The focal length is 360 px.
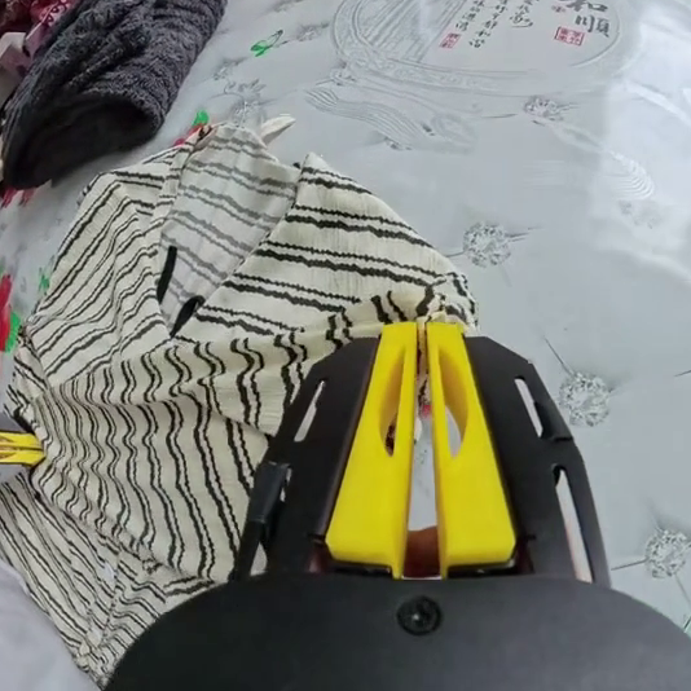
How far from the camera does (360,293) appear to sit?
8.67 inches

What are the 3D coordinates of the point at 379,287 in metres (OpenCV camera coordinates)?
(0.020, -0.034, 0.214)

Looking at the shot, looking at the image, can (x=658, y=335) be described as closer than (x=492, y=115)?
Yes

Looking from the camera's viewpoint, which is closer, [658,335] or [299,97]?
[658,335]

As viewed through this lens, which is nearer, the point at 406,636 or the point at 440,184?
the point at 406,636

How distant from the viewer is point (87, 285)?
324 millimetres

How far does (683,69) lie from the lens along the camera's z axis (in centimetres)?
17.4

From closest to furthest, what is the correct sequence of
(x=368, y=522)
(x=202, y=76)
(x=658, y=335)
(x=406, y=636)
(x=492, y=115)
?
(x=406, y=636), (x=368, y=522), (x=658, y=335), (x=492, y=115), (x=202, y=76)

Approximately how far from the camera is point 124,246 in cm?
30.6

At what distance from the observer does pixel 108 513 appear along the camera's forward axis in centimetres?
25.7

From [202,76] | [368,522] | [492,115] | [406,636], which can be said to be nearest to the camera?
[406,636]

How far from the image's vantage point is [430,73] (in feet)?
0.832

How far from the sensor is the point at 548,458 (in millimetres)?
66

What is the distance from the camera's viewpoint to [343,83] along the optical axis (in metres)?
0.280

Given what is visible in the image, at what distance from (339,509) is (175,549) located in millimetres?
240

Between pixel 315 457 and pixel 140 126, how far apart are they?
0.446 m

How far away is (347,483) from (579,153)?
26.6 cm

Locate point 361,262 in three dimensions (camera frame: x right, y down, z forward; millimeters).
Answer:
(9, -52, 222)

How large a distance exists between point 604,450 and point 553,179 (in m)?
0.181

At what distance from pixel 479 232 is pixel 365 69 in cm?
20.5

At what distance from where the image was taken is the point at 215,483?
0.228 metres

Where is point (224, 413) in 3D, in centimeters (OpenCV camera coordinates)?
(-7.8, 4.3, 22.5)

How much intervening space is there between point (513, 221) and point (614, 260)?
7.1 centimetres
